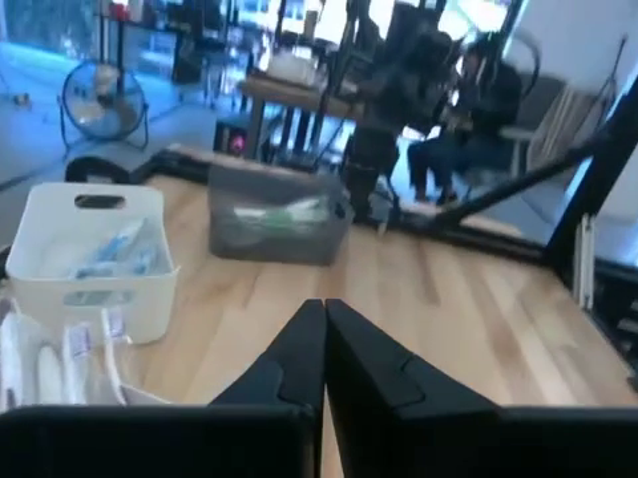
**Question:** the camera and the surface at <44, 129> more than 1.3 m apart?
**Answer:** Yep.

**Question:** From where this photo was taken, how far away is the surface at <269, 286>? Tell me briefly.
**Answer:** Somewhere near 0.533 m.

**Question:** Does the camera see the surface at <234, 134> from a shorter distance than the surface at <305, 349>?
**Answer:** Nope.

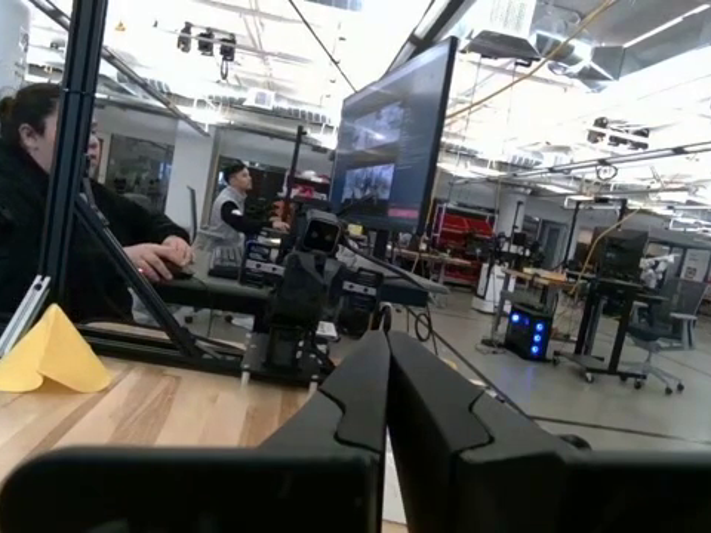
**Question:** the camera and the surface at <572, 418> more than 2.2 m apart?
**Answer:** Yep.

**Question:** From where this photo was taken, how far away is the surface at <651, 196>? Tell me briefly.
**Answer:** Somewhere near 5.464 m.

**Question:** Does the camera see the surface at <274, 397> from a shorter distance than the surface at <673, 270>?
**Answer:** Yep.

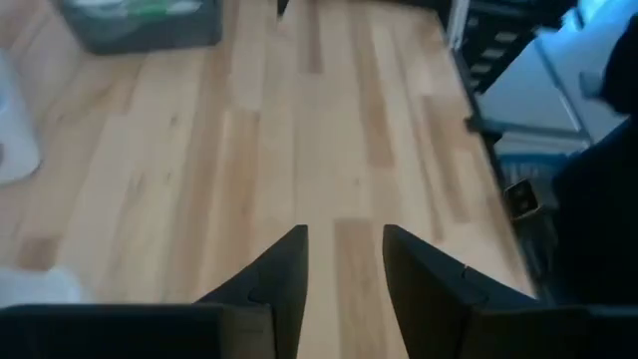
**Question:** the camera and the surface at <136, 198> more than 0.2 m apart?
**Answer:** Yep.

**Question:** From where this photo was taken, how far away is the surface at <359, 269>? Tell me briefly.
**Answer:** Somewhere near 0.343 m.

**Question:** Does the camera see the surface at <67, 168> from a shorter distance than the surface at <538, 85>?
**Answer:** Yep.

